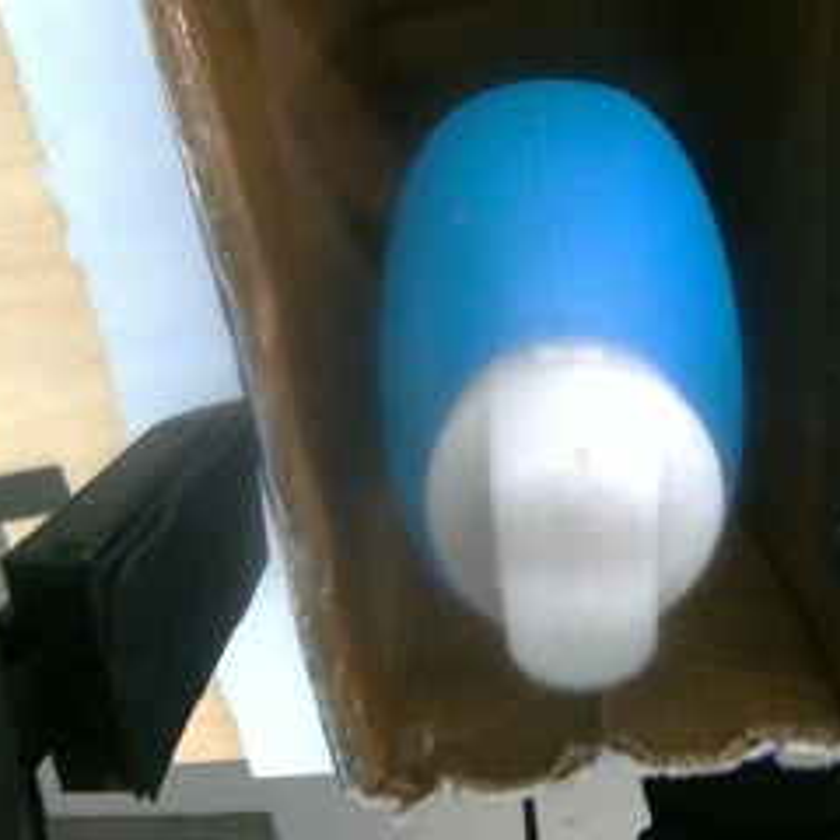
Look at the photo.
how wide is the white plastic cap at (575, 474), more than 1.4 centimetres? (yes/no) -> Yes.
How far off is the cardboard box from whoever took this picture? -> 14 centimetres.
